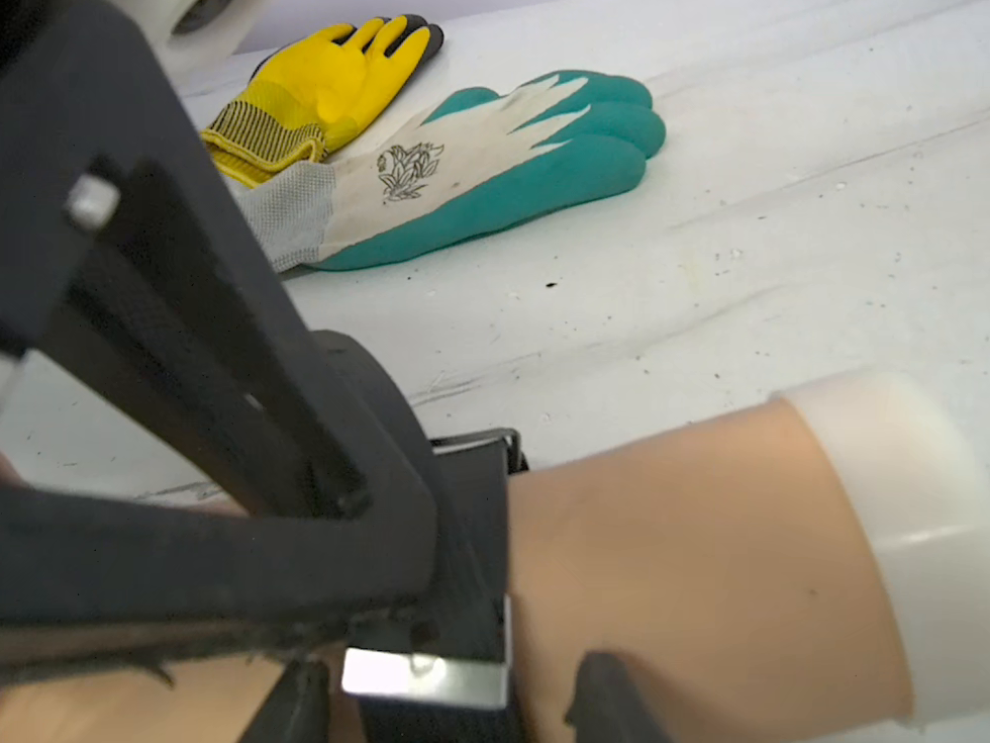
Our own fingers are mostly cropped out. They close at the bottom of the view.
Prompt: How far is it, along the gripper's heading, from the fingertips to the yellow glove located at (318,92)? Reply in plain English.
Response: To be level with the yellow glove located at (318,92), the gripper must still advance 39 cm.

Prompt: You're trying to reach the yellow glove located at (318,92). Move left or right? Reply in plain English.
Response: Aligning the TCP with the yellow glove located at (318,92) requires a shift to the left.

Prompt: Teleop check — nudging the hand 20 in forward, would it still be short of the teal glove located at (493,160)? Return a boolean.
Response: false

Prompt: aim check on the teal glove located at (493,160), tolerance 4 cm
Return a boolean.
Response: true

